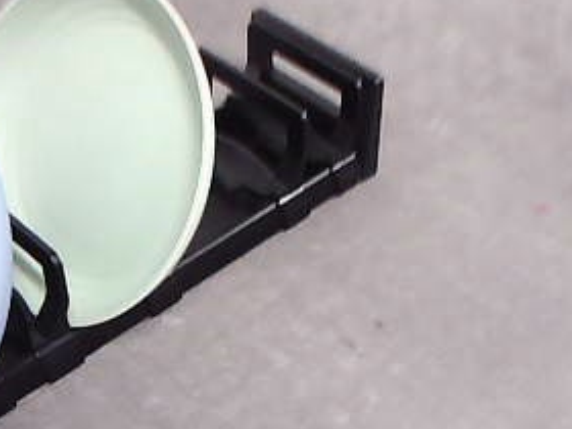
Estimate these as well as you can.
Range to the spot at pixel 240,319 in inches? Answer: 22.0 in.
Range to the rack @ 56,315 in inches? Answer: 20.4 in.
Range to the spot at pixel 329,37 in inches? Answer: 31.3 in.
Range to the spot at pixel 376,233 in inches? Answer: 24.2 in.
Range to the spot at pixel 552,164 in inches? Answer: 26.3 in.
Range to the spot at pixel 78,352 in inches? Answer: 20.9 in.
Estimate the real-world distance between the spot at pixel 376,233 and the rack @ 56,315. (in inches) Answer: 8.4 in.
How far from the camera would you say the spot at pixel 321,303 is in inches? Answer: 22.4 in.
